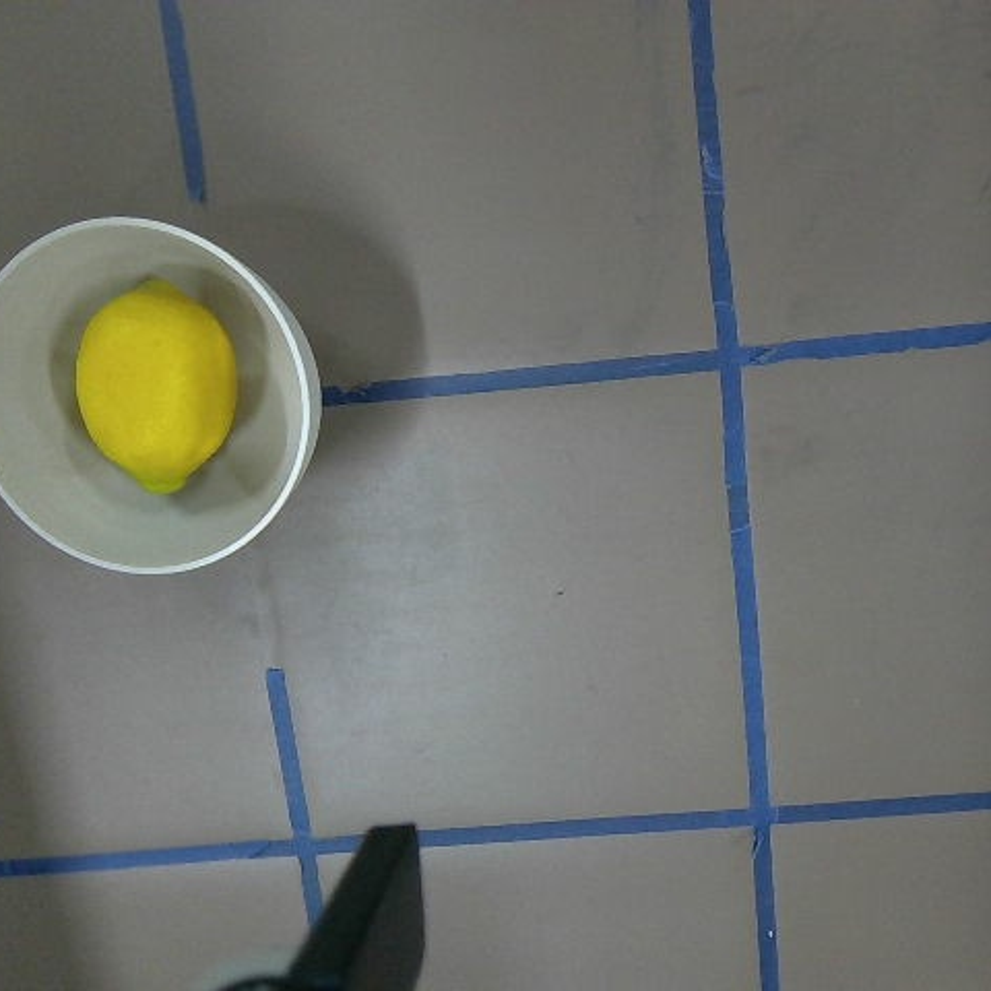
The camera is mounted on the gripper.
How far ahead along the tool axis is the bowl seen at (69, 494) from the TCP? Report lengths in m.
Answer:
0.284 m
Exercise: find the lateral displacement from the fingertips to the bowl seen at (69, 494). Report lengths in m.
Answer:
0.273 m to the left
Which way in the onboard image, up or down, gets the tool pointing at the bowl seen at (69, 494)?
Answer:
up
